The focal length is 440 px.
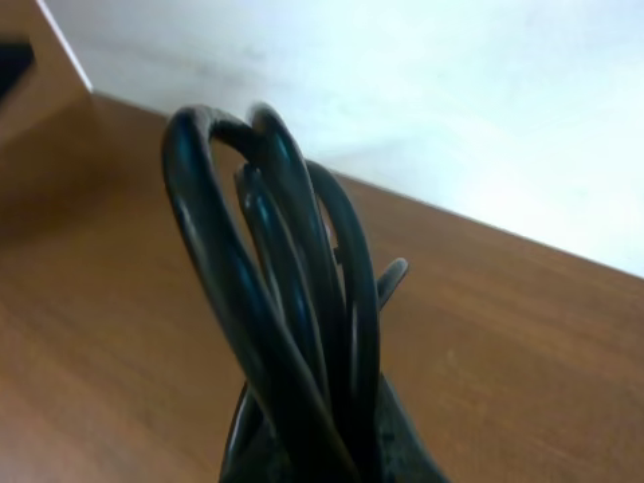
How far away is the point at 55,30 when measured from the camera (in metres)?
0.881

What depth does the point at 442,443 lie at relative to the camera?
41.1cm

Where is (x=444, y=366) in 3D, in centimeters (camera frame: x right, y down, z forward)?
(13.2, 13.4, 45.9)

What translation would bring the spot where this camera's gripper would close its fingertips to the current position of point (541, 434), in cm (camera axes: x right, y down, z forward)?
(20.4, 15.0, 30.7)

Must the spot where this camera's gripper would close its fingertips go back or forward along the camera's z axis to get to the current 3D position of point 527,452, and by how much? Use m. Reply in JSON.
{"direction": "forward", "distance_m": 0.299}

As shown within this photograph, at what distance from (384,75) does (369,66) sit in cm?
2.1

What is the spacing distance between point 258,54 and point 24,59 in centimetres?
44.0

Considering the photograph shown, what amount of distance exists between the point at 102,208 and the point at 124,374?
311 millimetres

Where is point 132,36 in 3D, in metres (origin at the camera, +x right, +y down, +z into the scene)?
(-0.321, -0.348, 0.754)

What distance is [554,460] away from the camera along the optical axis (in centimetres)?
38.6

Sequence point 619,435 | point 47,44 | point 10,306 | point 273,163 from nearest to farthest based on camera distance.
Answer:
1. point 273,163
2. point 619,435
3. point 10,306
4. point 47,44

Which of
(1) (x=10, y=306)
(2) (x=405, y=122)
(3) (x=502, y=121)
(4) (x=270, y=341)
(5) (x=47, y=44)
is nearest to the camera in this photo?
(4) (x=270, y=341)

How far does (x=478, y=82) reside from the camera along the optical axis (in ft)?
1.462

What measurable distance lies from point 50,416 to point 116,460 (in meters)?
0.103

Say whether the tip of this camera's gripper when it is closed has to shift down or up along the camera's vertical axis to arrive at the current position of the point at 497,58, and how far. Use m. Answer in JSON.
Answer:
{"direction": "up", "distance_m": 0.215}

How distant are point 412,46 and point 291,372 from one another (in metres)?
0.471

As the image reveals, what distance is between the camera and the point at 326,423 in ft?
0.216

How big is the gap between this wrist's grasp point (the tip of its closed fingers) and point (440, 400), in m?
0.383

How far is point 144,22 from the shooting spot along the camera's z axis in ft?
2.320

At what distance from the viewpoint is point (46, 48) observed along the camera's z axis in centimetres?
88.2

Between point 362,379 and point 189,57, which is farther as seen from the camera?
point 189,57

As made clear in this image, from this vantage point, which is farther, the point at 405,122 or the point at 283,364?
the point at 405,122

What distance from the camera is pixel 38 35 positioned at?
86.3 cm

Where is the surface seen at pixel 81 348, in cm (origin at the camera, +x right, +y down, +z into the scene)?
(-28.9, 12.9, 54.1)

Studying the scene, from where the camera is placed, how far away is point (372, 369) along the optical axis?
78mm

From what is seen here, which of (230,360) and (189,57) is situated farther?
(189,57)

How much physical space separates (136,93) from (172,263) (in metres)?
0.452
